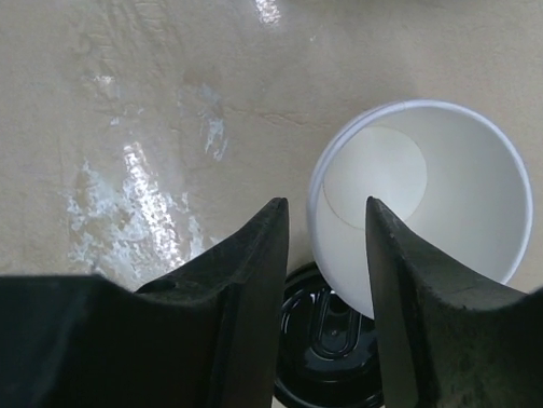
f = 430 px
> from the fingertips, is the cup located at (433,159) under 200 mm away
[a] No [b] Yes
b
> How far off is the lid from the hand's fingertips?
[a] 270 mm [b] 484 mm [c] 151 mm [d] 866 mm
c
